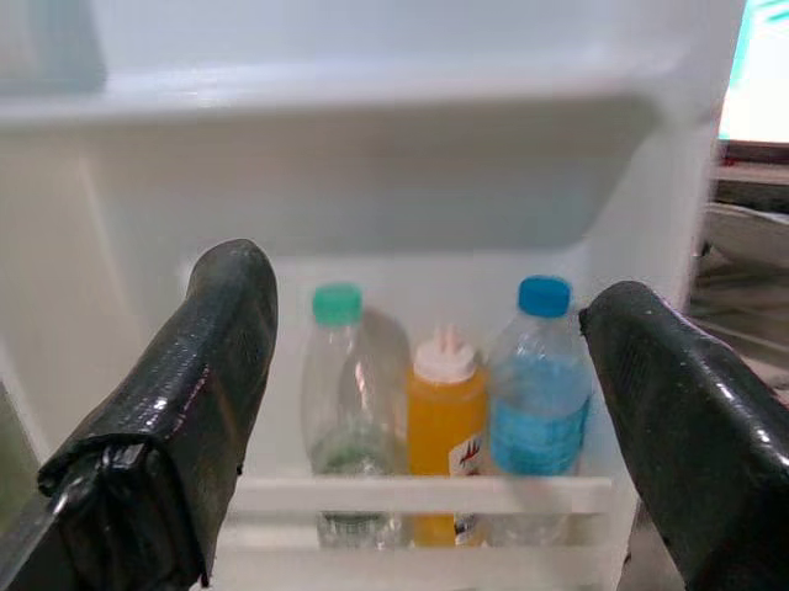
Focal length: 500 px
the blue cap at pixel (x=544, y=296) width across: 1 inch
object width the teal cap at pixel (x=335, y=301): 1 inch
